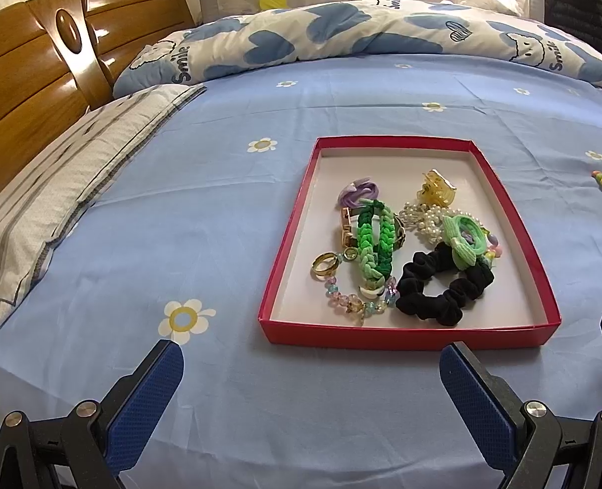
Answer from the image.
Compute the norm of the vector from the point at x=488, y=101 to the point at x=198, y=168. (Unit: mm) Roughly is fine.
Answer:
569 mm
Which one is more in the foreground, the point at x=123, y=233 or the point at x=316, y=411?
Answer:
The point at x=316, y=411
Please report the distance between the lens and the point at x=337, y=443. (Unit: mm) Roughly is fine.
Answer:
154 mm
